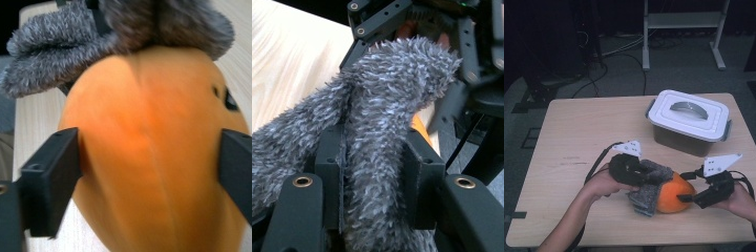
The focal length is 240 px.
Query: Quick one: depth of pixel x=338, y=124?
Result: 11.3 cm
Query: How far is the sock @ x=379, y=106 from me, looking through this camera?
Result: 9.9 cm
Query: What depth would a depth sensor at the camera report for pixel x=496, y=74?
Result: 17.2 cm
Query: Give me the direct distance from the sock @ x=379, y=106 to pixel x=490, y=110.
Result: 28.2 cm
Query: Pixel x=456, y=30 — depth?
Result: 17.9 cm
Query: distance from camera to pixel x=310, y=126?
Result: 10.6 cm
